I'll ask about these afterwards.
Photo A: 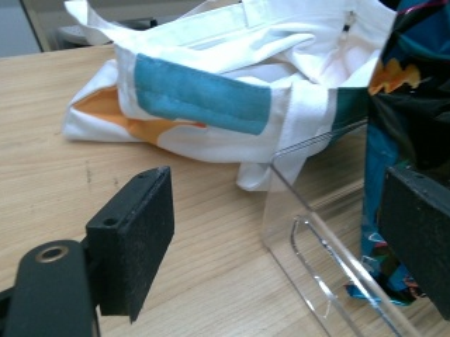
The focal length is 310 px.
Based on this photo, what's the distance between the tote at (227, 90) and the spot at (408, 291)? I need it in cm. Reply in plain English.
Around 16.1cm.

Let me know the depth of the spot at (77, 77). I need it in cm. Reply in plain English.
I'd estimate 39.1cm.

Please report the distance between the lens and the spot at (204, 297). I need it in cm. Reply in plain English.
19.0cm from the camera.

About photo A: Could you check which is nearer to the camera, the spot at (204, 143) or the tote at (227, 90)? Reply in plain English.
The tote at (227, 90) is closest.

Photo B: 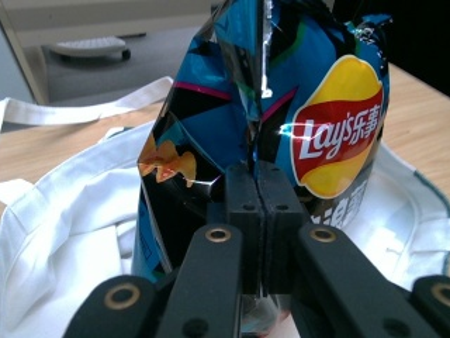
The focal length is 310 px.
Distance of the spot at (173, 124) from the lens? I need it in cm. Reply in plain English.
It's roughly 12.7cm from the lens.

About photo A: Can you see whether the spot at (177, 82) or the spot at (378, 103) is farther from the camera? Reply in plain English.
That's the spot at (177, 82).

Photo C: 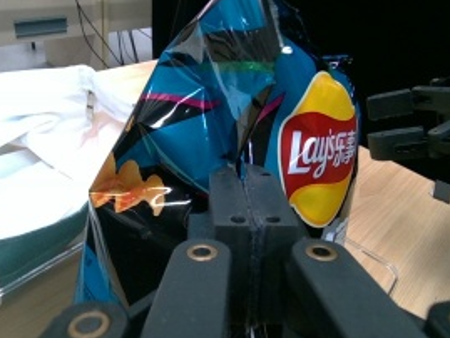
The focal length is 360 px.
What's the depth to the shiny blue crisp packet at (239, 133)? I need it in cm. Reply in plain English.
Estimated at 12.1cm.

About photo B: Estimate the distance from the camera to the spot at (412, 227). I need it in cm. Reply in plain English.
The spot at (412, 227) sits about 21.2cm away.

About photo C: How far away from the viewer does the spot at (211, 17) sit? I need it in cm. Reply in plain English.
It's about 11.9cm away.

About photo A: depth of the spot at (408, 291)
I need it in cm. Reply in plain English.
17.0cm or so.

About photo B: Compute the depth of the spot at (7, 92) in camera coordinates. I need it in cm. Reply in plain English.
I'd say 117.5cm.

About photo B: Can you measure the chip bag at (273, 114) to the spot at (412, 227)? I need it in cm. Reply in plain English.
The distance is about 16.3cm.

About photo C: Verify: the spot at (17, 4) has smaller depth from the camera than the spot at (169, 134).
No

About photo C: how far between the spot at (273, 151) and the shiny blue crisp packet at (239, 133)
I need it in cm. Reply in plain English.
roughly 1.4cm

